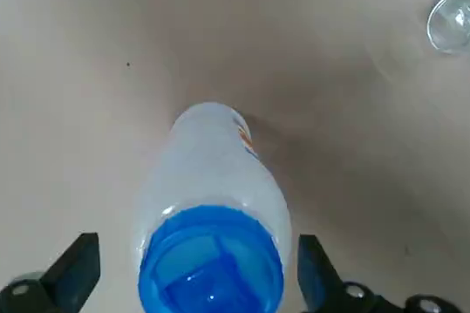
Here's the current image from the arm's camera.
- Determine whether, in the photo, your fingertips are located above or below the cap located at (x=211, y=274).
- In the photo, the fingertips are above the cap located at (x=211, y=274).
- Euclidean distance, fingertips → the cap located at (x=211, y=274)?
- Looks like 0.043 m.
